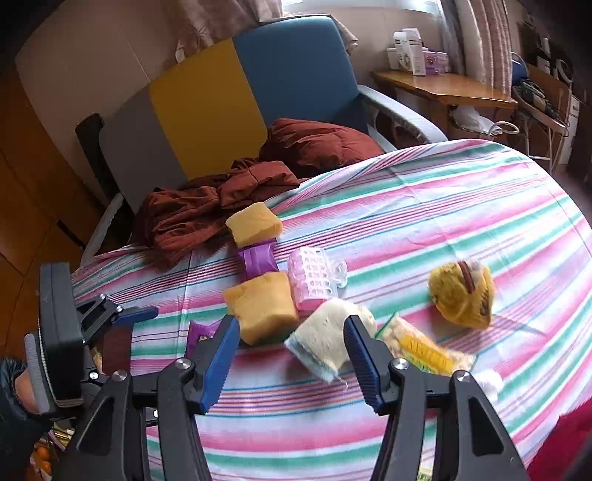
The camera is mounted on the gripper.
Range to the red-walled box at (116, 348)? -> roughly 24.4 cm
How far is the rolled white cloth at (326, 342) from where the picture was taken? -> roughly 17.9 cm
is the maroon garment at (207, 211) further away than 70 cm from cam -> no
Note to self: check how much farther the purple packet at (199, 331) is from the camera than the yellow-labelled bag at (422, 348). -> roughly 6.4 cm
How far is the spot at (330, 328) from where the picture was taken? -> roughly 18.3 cm
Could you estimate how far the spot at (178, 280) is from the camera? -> roughly 32.4 cm
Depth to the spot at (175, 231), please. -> roughly 33.3 cm
